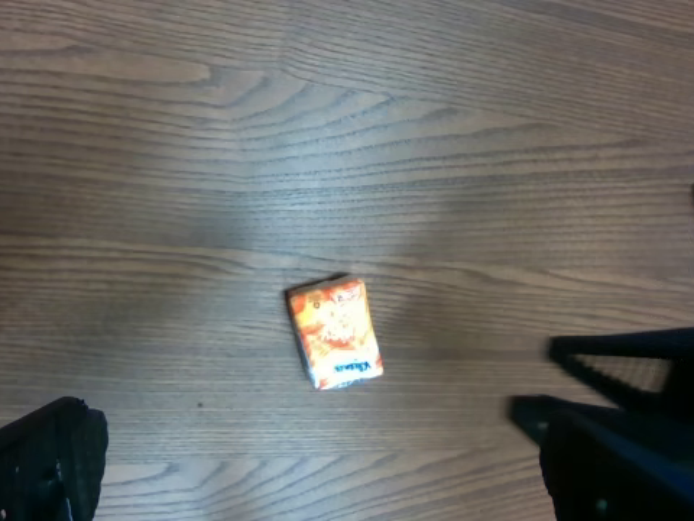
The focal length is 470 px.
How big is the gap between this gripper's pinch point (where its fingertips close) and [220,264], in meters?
0.249

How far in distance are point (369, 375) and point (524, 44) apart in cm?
28.3

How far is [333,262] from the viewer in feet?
1.158

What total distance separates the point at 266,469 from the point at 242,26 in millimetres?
323

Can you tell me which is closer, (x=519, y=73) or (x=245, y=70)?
(x=245, y=70)

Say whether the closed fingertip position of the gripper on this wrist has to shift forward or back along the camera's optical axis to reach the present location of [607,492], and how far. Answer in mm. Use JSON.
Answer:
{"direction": "back", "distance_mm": 17}

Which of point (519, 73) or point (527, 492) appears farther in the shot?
point (527, 492)

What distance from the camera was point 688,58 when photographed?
0.425 m

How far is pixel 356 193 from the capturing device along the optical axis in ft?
1.150

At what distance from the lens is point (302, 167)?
33.5cm

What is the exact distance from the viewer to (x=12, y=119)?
0.276 meters

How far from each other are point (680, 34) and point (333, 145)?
0.326m

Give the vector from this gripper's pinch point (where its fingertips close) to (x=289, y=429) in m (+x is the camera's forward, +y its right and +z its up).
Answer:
(0.267, -0.038, -0.097)

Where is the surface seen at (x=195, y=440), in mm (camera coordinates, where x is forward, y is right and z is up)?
(341, -112, -134)

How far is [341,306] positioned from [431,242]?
3.81 inches

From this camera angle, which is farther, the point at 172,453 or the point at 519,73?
the point at 519,73

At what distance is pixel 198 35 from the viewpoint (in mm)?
302

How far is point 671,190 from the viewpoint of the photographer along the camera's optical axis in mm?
440

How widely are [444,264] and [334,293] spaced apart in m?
0.105

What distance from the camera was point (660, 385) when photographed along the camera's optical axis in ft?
0.845

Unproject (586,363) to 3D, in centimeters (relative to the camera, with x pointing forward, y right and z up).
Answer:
(27.2, 13.5, -5.8)

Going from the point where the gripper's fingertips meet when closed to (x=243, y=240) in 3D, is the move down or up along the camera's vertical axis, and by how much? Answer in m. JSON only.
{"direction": "up", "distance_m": 0.048}

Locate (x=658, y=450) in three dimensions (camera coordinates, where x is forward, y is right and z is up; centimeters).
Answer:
(19.0, 12.2, -7.5)

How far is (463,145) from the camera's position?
0.371 meters

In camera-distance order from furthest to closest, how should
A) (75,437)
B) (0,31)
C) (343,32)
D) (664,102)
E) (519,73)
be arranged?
(664,102) > (519,73) > (343,32) > (0,31) > (75,437)

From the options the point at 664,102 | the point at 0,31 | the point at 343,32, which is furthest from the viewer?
the point at 664,102

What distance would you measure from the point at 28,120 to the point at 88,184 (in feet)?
0.167
